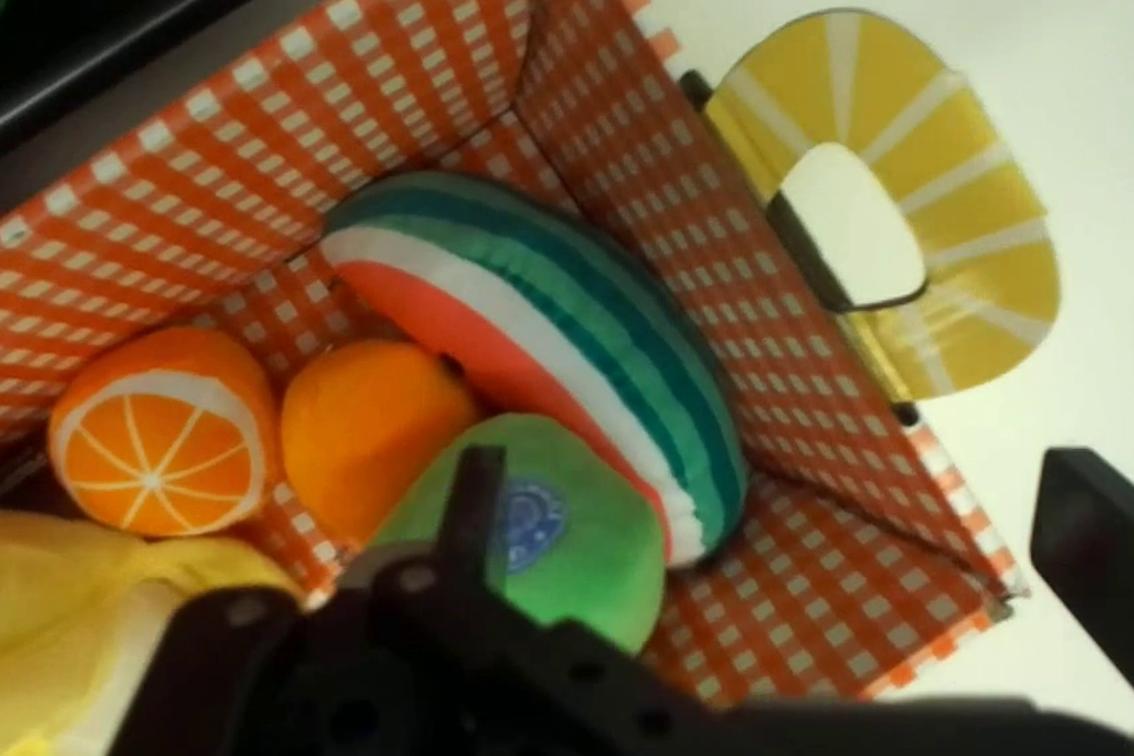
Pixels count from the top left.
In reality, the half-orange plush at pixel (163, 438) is 5 centimeters wide.
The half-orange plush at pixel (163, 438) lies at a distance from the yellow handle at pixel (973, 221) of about 19 centimeters.
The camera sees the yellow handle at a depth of 18 centimeters.
